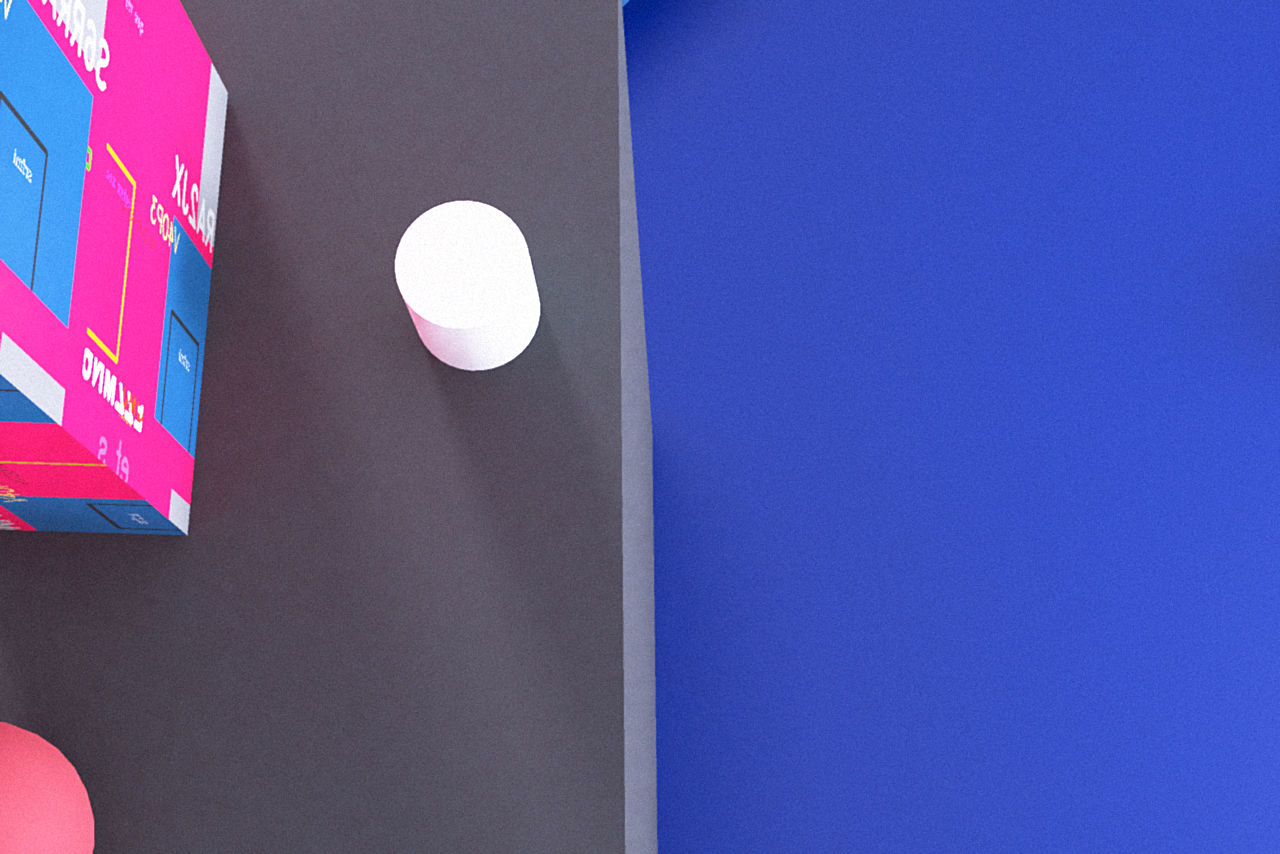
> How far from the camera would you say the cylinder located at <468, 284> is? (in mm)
369 mm
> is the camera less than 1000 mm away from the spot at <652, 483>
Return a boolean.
true
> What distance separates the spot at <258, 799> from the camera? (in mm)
374 mm
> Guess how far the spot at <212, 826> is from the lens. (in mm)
373 mm
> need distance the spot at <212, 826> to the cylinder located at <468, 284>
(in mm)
107 mm
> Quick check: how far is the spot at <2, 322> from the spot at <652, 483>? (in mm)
506 mm
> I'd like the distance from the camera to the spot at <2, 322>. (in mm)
281 mm
